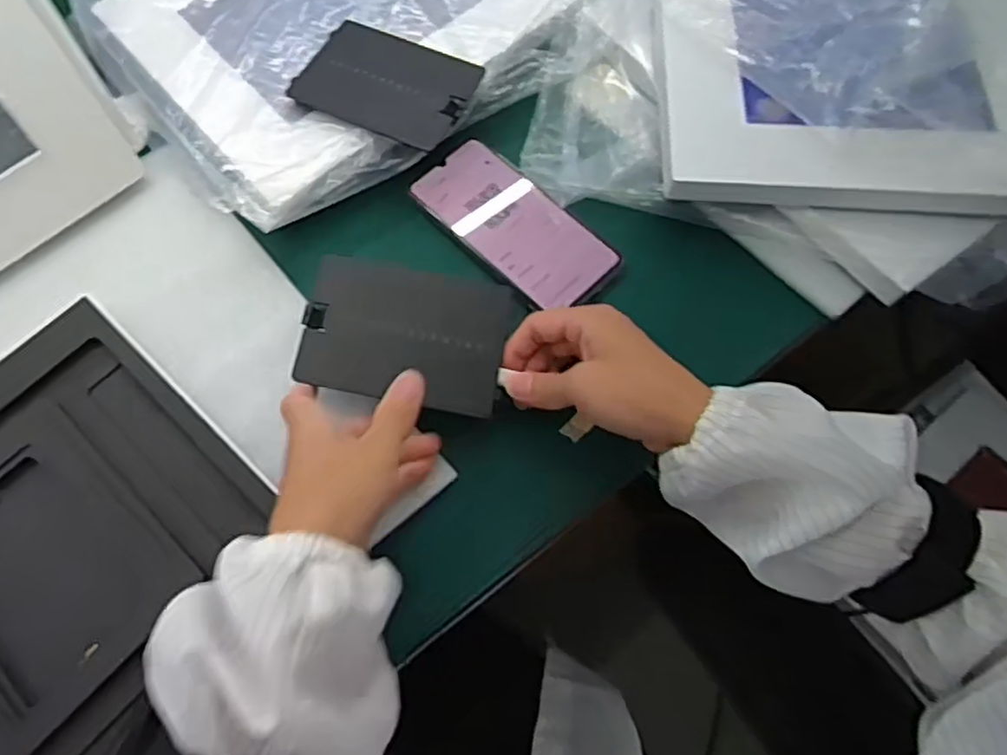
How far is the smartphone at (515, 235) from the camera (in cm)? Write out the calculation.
Edges: (437, 165), (591, 296)
Real span parallel to the image plane: about 14.0 cm
Span in the image = sqrt((591 - 437)^2 + (296 - 165)^2) = 202 px
Focal length: about 690 px
Depth = focal length * real span / span in the image = 690 * 14.0 / 202 = 47.8 cm
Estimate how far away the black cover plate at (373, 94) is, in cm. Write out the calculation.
Edges: (311, 59), (461, 115)
Real span parallel to the image plane: about 11.2 cm
Span in the image = sqrt((461 - 311)^2 + (115 - 59)^2) = 160 px
Depth = focal length * real span / span in the image = 690 * 11.2 / 160 = 48.3 cm
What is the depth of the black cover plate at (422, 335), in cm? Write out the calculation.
Edges: (304, 315), (502, 354)
Real span parallel to the image plane: about 12.1 cm
Span in the image = sqrt((502 - 304)^2 + (354 - 315)^2) = 202 px
Depth = focal length * real span / span in the image = 690 * 12.1 / 202 = 41.3 cm
